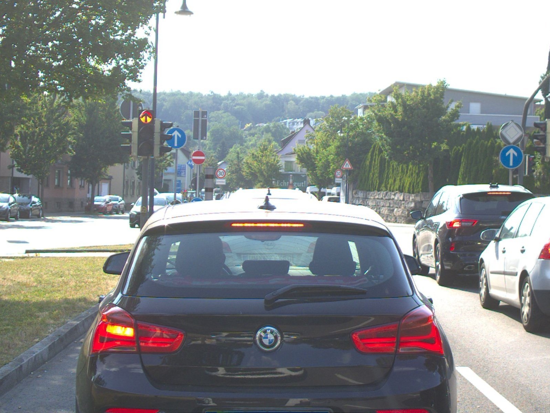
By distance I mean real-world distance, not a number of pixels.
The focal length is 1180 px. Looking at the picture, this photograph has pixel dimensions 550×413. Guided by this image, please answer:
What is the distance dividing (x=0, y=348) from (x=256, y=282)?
528cm

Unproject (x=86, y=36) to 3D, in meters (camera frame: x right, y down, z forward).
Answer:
(-2.57, -2.29, 16.05)

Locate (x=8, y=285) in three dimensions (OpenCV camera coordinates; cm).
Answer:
(-383, 113, 1693)

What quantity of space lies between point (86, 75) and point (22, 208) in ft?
167

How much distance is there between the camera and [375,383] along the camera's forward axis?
488cm

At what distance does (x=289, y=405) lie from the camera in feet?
15.8

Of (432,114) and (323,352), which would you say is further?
(432,114)

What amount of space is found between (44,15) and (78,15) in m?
1.00

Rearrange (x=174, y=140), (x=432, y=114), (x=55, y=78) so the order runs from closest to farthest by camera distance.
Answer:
(x=55, y=78) < (x=174, y=140) < (x=432, y=114)

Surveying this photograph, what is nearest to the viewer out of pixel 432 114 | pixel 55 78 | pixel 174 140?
pixel 55 78

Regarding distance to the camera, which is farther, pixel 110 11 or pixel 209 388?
pixel 110 11

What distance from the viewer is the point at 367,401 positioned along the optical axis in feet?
15.9

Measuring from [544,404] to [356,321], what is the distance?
399 centimetres

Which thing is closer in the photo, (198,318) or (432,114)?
(198,318)

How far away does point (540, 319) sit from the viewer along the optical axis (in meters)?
12.4

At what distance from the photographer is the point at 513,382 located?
9390 millimetres

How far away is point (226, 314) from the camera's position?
4927mm

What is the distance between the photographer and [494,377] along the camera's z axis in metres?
9.68

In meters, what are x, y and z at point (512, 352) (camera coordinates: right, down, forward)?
(2.25, 1.38, 11.21)

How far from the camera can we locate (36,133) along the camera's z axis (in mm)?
76314

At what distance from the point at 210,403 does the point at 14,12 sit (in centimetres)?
1098

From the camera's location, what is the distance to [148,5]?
16.6 m

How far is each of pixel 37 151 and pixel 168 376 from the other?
7221 cm
